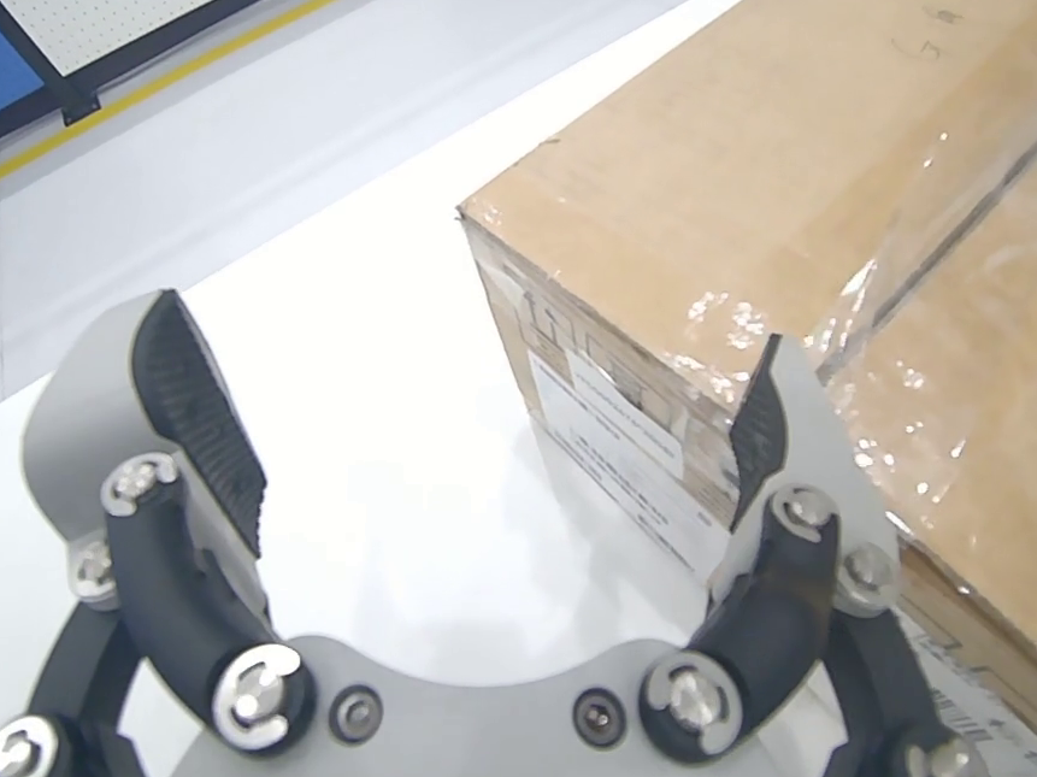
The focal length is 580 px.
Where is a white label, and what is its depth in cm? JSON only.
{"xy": [699, 529], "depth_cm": 20.6}
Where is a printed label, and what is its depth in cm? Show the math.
Position in the image: (591, 383)
Edge pixels: (568, 363), (683, 468)
Apparent size = √((683 − 568)² + (468 − 363)²) = 156 px
True size ≈ 5.1 cm
Depth = focal length × true size / apparent size = 580 × 5.1 / 156 = 19.0 cm
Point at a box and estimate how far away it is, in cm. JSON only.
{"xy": [843, 136], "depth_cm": 17.8}
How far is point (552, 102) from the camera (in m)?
0.468
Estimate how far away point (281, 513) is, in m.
0.324
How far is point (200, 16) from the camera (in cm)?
205.2
